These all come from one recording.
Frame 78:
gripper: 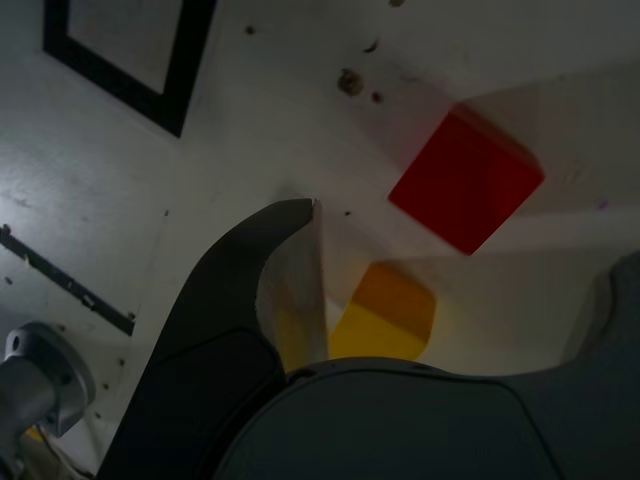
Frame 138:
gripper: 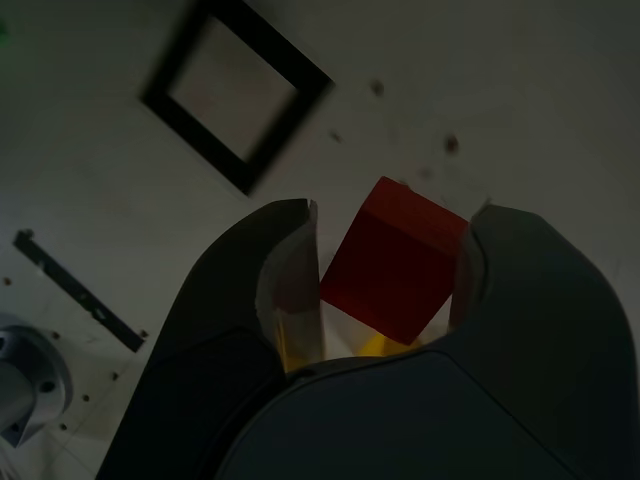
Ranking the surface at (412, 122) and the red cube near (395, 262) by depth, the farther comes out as the surface at (412, 122).
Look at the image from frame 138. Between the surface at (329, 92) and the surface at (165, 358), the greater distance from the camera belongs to the surface at (329, 92).
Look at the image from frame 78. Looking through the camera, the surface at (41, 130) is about 27 centimeters away.
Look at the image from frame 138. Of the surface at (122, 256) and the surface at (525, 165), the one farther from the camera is the surface at (122, 256).
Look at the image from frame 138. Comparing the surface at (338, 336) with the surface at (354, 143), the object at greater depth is the surface at (338, 336).
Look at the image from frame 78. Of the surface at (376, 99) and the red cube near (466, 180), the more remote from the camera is the surface at (376, 99).
